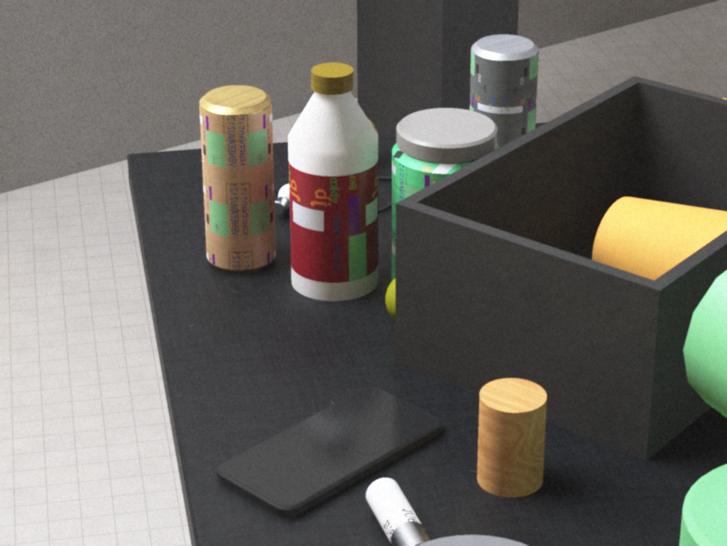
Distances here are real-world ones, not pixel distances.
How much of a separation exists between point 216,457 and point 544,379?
21.6 centimetres

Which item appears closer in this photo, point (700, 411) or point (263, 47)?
point (700, 411)

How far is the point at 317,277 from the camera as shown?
1.319 metres

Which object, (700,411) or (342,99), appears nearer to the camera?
(700,411)

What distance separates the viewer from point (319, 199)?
1289mm

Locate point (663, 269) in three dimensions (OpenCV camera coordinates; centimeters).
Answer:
(20.5, -0.3, 123.7)

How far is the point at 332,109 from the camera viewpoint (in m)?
1.274

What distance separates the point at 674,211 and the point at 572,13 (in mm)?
3193

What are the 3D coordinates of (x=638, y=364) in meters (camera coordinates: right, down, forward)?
(0.169, 0.056, 1.109)

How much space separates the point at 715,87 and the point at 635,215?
294.8 cm

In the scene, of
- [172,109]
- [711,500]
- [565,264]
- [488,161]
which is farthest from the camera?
[172,109]

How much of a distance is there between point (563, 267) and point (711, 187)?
0.302 metres

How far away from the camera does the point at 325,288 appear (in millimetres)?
1321

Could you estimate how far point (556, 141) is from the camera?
131.5 centimetres

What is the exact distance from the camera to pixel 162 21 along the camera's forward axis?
3.696 m

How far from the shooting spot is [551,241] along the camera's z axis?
1.350 m

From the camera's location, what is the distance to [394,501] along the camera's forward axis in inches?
41.61

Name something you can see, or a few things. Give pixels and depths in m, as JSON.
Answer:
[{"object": "can", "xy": [238, 178], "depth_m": 1.326}, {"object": "bottle", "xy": [334, 191], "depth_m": 1.285}]
